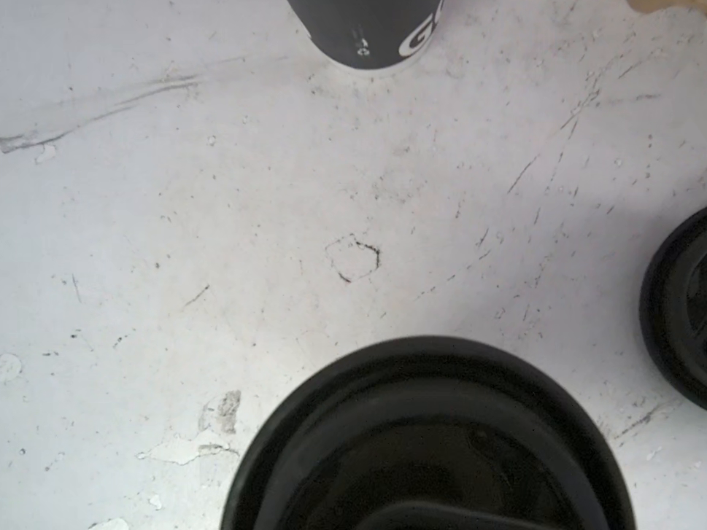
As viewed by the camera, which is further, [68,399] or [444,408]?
[68,399]

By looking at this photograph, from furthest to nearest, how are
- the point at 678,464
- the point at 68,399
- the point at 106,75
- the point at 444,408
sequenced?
the point at 106,75
the point at 68,399
the point at 678,464
the point at 444,408

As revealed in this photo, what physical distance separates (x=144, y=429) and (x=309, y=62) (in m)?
0.173

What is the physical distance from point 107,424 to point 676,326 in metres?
0.249

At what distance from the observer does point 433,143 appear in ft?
0.756

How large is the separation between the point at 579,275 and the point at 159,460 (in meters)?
0.204

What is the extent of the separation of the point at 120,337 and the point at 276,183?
0.314 feet

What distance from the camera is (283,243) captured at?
0.768ft

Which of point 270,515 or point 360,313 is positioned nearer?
point 270,515

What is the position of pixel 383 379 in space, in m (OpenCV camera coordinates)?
(0.007, 0.022, 0.099)

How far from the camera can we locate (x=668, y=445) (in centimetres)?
19.4

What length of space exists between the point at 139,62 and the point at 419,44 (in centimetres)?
13.2

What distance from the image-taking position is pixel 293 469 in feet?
0.300

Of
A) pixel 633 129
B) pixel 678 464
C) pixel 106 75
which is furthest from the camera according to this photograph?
pixel 106 75

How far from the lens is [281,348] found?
0.227m

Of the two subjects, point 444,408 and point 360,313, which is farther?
point 360,313

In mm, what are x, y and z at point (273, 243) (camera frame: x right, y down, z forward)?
(-34, -8, 235)

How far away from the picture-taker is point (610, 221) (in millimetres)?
213

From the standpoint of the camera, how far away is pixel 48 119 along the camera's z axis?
0.260m

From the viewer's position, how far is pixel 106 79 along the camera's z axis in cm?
25.8

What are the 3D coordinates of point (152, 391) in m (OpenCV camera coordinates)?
(-0.088, 0.054, 0.233)

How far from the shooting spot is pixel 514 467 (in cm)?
8.5

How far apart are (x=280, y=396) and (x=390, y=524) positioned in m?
0.144
